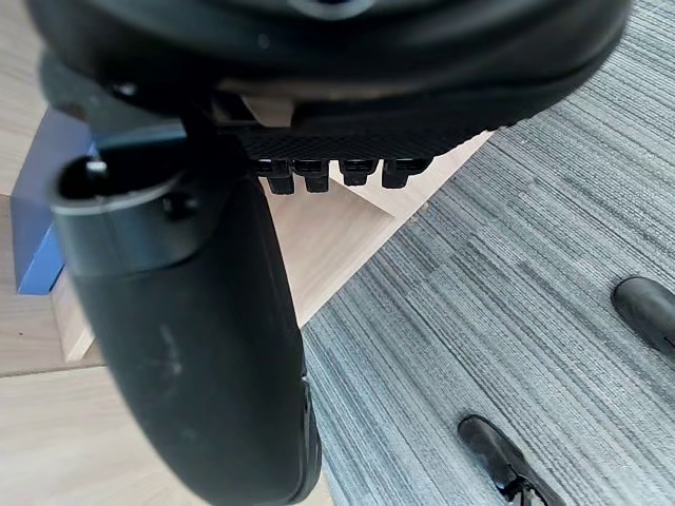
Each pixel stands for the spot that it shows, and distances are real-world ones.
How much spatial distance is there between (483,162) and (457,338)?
338mm

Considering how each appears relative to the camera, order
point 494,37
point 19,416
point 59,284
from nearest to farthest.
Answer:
point 494,37, point 19,416, point 59,284

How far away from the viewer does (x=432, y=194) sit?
65.4cm

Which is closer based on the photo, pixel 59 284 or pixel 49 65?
pixel 49 65

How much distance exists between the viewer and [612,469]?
45.5cm

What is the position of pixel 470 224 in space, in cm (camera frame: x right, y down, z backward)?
(24.4, -6.3, -60.8)

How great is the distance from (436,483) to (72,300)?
0.664 metres

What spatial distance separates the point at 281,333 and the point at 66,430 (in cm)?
50.3

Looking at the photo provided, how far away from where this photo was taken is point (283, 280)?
0.073 meters

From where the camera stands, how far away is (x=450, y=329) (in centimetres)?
60.2

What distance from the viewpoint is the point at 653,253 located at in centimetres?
46.5

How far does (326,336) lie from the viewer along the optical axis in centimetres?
75.1

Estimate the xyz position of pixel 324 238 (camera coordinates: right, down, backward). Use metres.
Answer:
(-0.042, -0.041, -0.716)

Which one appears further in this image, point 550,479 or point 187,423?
point 550,479

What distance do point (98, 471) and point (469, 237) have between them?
661 mm

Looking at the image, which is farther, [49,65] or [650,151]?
[650,151]

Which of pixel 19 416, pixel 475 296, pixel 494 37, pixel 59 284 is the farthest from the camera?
pixel 475 296

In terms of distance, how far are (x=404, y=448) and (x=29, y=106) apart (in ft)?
2.823

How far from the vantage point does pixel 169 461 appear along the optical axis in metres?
0.067

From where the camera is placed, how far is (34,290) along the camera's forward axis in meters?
0.455

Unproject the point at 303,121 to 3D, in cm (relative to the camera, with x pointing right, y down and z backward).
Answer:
(-0.7, -2.5, -5.9)

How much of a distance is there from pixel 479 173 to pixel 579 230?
0.194m

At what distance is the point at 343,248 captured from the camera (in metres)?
0.690
